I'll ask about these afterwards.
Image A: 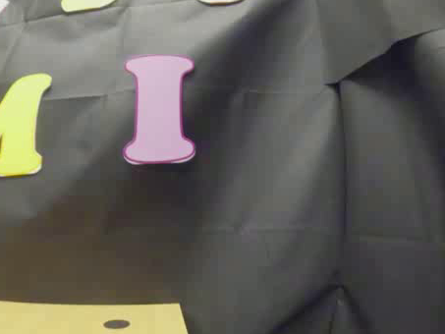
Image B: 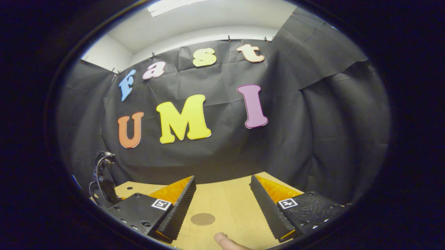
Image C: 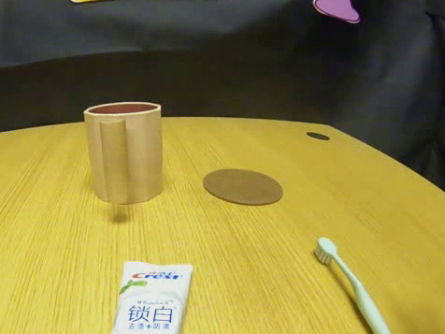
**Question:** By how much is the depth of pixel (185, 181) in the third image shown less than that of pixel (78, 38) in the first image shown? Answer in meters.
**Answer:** 0.444

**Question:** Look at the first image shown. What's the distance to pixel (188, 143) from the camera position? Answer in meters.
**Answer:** 0.722

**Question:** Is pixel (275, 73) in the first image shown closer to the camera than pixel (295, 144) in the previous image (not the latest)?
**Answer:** no

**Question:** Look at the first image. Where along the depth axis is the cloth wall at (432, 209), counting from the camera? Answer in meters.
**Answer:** 0.466

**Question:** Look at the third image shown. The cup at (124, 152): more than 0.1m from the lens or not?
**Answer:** yes

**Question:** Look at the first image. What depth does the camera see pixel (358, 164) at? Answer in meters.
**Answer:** 0.671

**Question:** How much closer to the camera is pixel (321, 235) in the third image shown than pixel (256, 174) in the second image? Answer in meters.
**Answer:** 0.428

